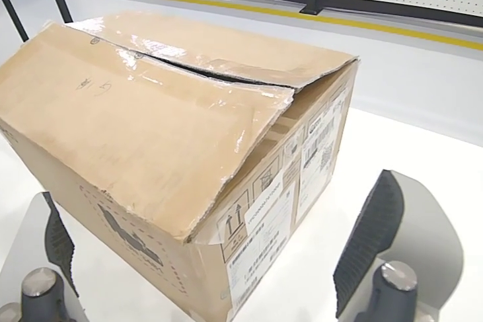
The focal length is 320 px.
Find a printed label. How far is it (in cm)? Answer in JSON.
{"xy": [265, 241], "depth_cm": 28.0}
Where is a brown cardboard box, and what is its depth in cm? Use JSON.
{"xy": [189, 141], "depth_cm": 20.7}
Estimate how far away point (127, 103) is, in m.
0.25
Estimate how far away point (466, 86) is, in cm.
154.5
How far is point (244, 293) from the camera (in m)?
0.30
